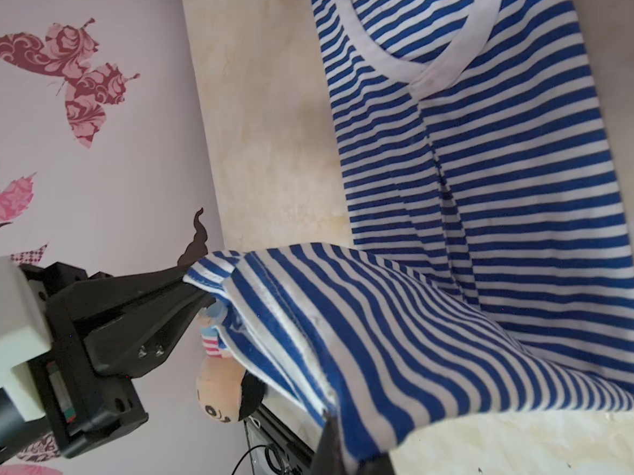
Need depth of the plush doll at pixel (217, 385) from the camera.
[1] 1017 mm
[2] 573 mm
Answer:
[2] 573 mm
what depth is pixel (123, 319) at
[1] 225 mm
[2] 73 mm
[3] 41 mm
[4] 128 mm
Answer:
[1] 225 mm
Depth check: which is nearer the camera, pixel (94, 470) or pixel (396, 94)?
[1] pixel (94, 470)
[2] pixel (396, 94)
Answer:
[2] pixel (396, 94)
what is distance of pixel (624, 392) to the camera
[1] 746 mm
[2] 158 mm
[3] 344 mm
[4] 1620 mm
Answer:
[2] 158 mm
